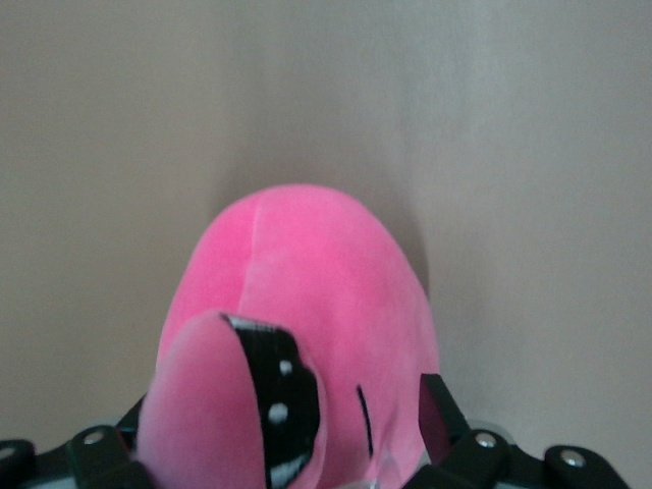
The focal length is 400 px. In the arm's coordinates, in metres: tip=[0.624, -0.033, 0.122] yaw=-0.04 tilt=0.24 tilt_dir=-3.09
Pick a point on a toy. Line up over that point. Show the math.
Toy: pixel (306, 295)
Spot straight below the gripper: (304, 398)
Offset right in the picture: about 0.003 m
Offset up in the picture: about 0.045 m
Picture right, in the arm's axes = (cos(yaw), sin(yaw)) = (cos(-0.04), sin(-0.04)) = (0.999, -0.040)
Picture up, in the arm's axes = (-sin(yaw), cos(yaw)) = (0.040, 0.999)
Move = offset right * picture right + offset up * picture up = 0.003 * (0.999, -0.040) + 0.045 * (0.040, 0.999) = (0.005, 0.045) m
New position = tip + move = (0.624, -0.033) + (0.005, 0.045) = (0.629, 0.012) m
Length of the move = sqrt(0.005^2 + 0.045^2) = 0.045 m
Lined up already (within 0.02 m)? 0.045 >= 0.02, so no
